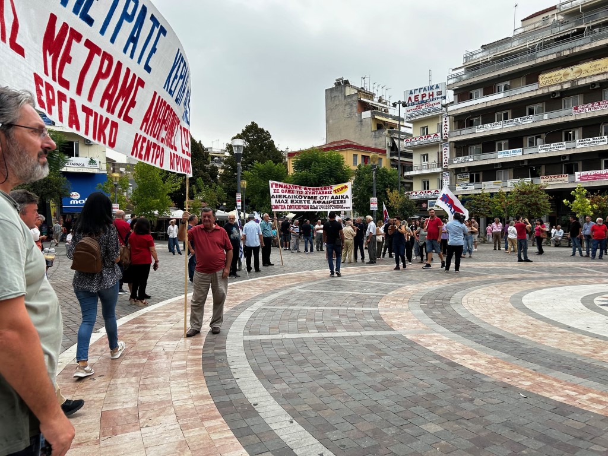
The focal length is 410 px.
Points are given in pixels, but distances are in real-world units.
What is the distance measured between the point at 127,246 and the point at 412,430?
262 inches

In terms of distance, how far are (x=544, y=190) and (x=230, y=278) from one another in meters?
33.2

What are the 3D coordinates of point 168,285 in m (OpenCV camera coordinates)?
(-3.58, 1.51, 10.81)

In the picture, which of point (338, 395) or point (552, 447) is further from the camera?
point (338, 395)

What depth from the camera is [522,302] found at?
823 cm

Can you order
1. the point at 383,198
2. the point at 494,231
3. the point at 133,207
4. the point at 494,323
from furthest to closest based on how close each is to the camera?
the point at 383,198 > the point at 133,207 > the point at 494,231 > the point at 494,323

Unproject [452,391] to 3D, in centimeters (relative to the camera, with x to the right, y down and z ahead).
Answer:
(144, 159, 398)

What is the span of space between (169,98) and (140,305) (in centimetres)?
516

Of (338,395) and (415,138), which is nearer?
(338,395)

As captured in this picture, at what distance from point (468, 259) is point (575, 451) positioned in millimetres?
16210

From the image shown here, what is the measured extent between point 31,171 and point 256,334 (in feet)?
15.5

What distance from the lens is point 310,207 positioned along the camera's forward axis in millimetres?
19188

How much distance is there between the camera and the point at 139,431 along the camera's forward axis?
3209 mm

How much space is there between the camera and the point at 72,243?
461 cm

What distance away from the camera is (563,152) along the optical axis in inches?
1364

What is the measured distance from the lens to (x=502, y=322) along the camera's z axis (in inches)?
264

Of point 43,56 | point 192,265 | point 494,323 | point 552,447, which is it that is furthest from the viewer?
point 192,265

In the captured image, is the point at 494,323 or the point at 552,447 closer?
the point at 552,447

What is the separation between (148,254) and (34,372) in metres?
7.27

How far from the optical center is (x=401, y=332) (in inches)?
237

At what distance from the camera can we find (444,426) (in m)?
3.31

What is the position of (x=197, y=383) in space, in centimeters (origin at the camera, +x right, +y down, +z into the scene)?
(-108, 158, 415)

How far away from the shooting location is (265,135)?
5538 centimetres
